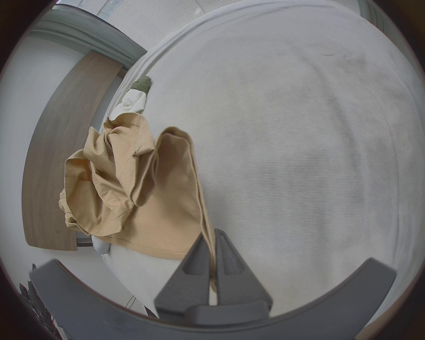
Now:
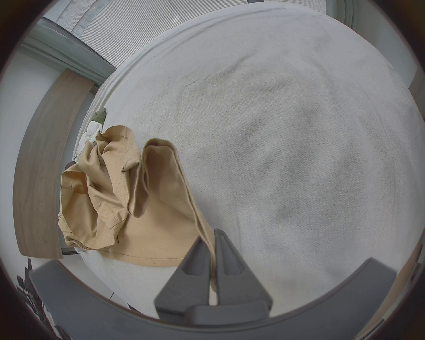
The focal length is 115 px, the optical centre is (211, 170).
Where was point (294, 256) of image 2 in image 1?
moved
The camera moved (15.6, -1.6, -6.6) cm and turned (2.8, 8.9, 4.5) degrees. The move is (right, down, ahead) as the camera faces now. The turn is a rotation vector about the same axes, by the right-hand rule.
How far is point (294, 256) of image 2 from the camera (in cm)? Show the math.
In image 1: it moved, so can't triangulate
Estimated depth ≈ 7.3 cm
